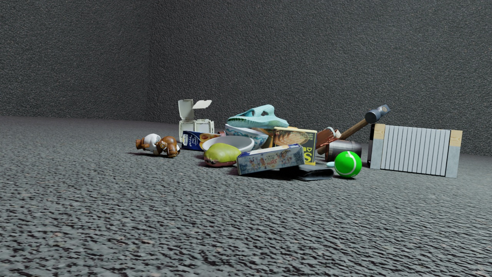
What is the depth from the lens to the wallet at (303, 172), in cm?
82.6
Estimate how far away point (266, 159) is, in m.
0.798
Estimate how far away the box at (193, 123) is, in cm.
141.1
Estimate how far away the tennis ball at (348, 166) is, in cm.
86.4
